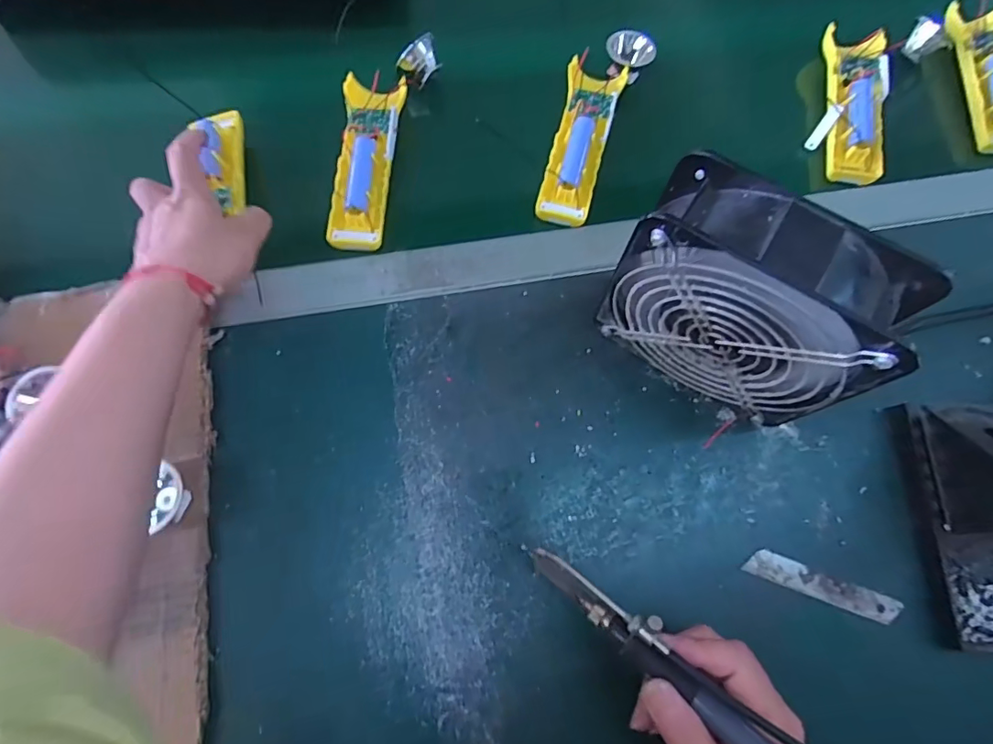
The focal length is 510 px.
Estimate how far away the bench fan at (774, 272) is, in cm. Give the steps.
Edges: (635, 227), (918, 368)
Physical size ≈ 19.6 cm
Size in the image = √((918 - 635)² + (368 - 227)²) = 316 px
Depth = focal length · physical size / size in the image = 510 · 19.6 / 316 = 31.6 cm
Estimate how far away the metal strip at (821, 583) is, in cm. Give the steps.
Edges: (748, 558), (899, 615)
Physical size ≈ 10.7 cm
Size in the image = √((899 - 748)² + (615 - 558)²) = 161 px
Depth = focal length · physical size / size in the image = 510 · 10.7 / 161 = 33.9 cm
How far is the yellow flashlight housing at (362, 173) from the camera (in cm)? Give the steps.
Edges: (374, 91), (356, 252)
Physical size ≈ 13.4 cm
Size in the image = √((374 - 356)² + (252 - 91)²) = 162 px
Depth = focal length · physical size / size in the image = 510 · 13.4 / 162 = 42.2 cm
